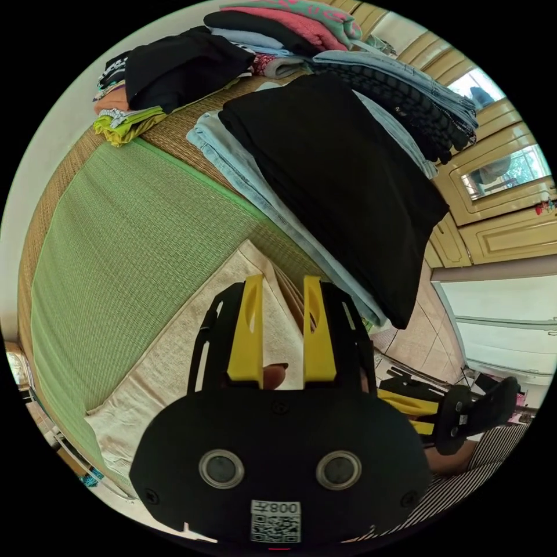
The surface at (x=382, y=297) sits 9.7in from the camera.
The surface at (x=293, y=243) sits 11.7in from the camera.
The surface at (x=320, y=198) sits 8.0in from the camera.
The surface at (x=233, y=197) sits 11.1in from the camera.
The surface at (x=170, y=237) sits 10.3in from the camera.
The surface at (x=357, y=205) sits 8.5in from the camera.
